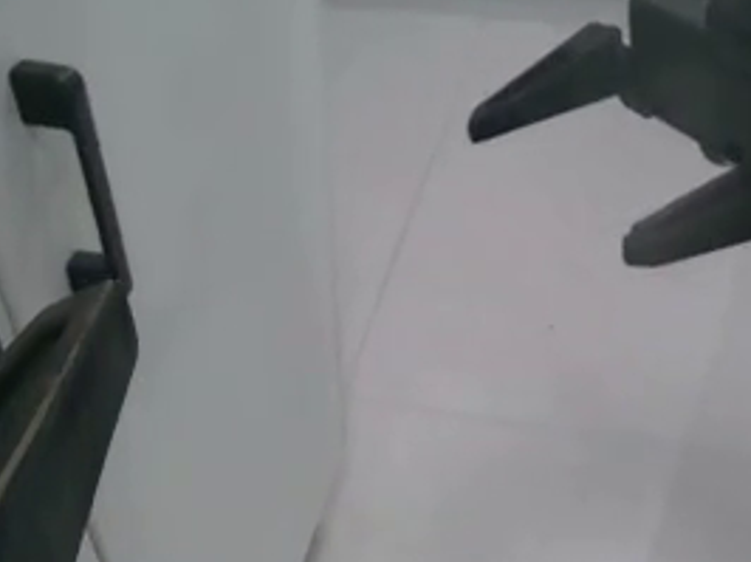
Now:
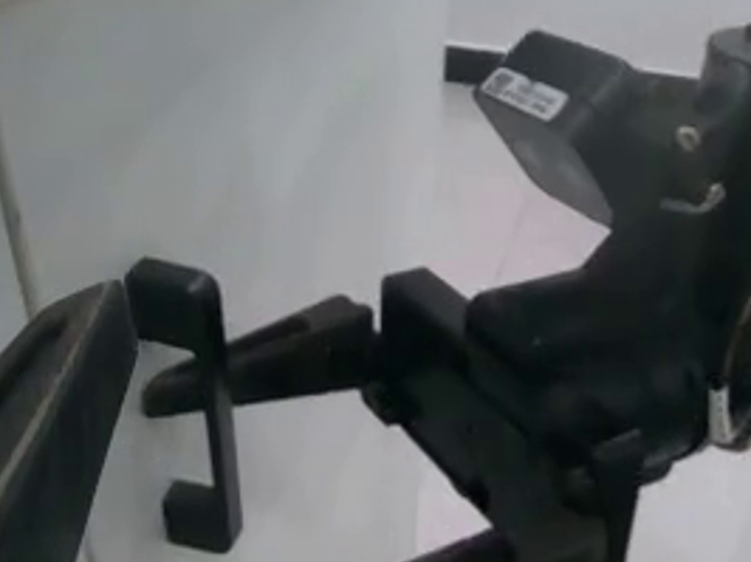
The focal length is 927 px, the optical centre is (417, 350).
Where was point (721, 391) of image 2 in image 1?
moved
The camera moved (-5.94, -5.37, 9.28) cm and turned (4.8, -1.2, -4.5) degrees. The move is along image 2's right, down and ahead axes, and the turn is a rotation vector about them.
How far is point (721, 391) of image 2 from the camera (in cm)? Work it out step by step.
In image 1: it moved, so can't triangulate
Depth ≈ 25.1 cm
